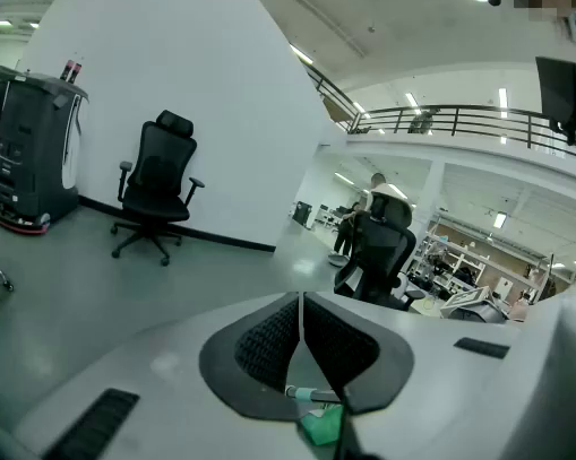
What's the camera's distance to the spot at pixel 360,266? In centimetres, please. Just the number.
114
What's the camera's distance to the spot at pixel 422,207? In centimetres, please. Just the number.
227
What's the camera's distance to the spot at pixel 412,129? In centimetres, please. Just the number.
273
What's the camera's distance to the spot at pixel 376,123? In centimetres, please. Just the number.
347
